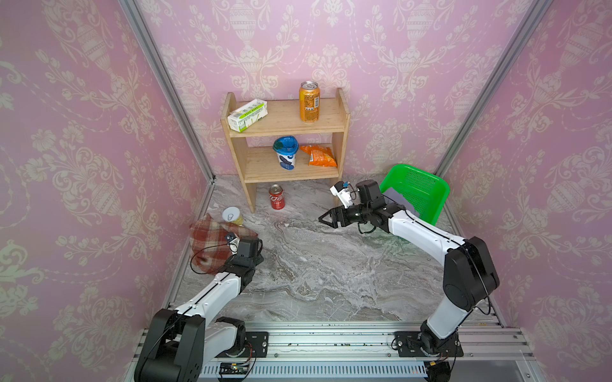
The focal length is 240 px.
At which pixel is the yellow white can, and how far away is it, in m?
(230, 214), 1.012 m
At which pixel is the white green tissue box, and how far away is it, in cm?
(240, 119), 73.1 cm
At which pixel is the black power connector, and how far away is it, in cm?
(437, 369), 73.3 cm
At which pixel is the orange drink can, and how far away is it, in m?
(309, 96), 0.709 m
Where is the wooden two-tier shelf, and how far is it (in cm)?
(280, 147), 89.2 cm
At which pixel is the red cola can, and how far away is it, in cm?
(276, 190), 102.5 cm
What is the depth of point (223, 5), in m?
0.72
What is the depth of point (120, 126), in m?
0.69
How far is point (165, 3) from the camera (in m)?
0.71
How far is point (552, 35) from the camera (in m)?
0.68
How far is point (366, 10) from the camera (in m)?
0.72
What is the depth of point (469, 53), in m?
0.81
